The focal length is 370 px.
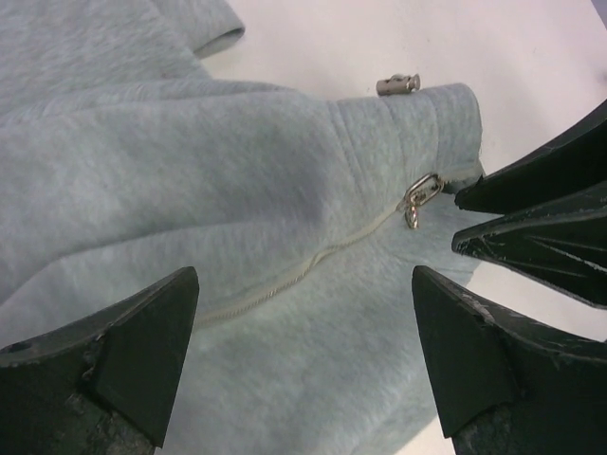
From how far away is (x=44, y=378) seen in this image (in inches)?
2.45

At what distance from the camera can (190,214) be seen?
0.739ft

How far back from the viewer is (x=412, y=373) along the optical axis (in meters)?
0.254

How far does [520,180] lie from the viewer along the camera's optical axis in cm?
20.4

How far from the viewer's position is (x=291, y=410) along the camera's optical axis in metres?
0.222

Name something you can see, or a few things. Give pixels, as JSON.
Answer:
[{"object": "zipper", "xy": [332, 248]}]

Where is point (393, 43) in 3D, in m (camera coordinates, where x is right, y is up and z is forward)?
(0.090, 0.196, 0.392)

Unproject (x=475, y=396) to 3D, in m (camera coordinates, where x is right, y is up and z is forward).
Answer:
(0.042, -0.043, 0.092)

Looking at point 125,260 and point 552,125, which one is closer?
point 125,260

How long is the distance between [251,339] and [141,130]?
0.150m

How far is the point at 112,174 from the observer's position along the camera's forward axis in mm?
221

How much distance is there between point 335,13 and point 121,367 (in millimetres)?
392

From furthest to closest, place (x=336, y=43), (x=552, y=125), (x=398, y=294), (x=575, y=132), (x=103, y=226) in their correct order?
(x=552, y=125) > (x=336, y=43) > (x=398, y=294) > (x=103, y=226) > (x=575, y=132)

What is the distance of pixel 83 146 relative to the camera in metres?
0.221

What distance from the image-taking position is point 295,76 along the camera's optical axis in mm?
352

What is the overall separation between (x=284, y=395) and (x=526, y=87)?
43.8cm

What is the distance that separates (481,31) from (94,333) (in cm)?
50.0

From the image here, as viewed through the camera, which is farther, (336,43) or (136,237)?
(336,43)
